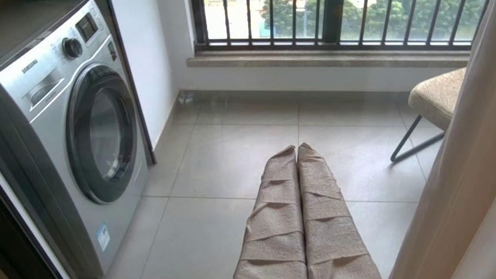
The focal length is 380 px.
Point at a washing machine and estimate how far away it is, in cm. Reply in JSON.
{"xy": [28, 54], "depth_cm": 90.9}
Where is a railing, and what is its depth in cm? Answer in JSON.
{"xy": [259, 9], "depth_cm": 185.2}
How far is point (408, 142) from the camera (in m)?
1.68
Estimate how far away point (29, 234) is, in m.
0.82
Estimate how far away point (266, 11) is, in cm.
185.8
